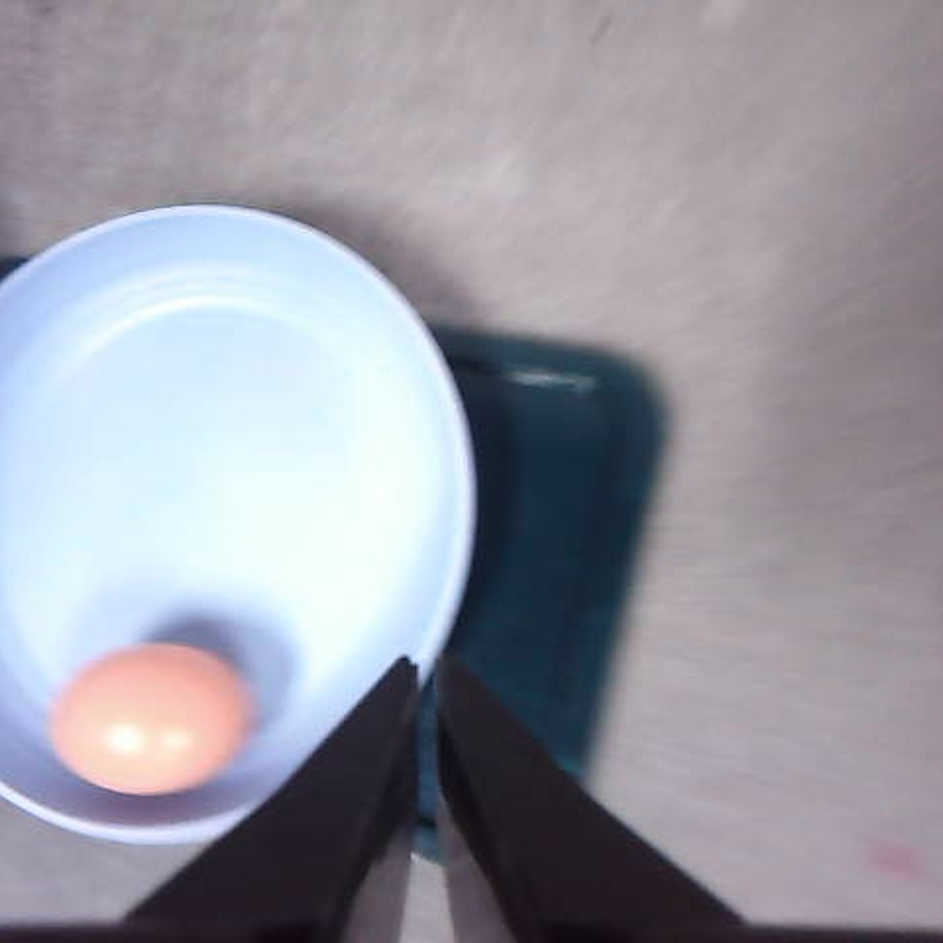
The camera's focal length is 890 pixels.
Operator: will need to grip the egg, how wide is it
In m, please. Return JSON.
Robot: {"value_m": 0.059}
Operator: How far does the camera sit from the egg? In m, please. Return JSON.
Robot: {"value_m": 0.255}
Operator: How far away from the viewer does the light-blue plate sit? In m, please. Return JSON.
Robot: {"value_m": 0.315}
